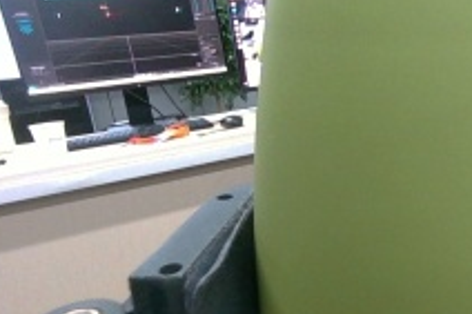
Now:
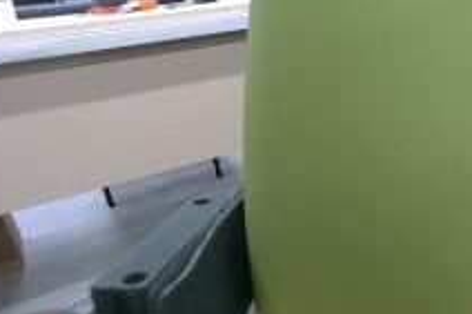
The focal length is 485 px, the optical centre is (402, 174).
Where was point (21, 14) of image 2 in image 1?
[71, 146]
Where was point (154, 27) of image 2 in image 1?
[188, 154]
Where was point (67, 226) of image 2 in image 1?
out of view
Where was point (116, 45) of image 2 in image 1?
[153, 172]
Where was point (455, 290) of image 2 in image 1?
out of view
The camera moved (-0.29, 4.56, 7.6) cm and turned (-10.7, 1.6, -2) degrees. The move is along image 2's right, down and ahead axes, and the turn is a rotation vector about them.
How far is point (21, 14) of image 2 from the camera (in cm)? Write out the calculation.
Same point in image 1: (71, 146)
Lens distortion: too large to triangulate
Depth ~ 116.1 cm
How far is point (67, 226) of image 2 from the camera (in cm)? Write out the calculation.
Same point in image 1: out of view, so can't triangulate
Depth ~ 174.6 cm
